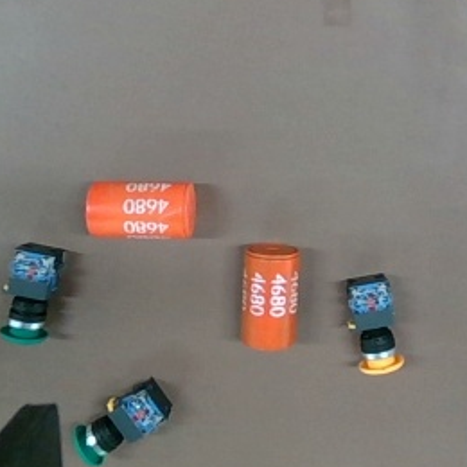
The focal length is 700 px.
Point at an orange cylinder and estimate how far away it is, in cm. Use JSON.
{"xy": [123, 209], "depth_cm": 54.8}
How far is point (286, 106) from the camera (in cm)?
58.6
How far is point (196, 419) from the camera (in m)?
0.612
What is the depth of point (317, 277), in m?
0.602
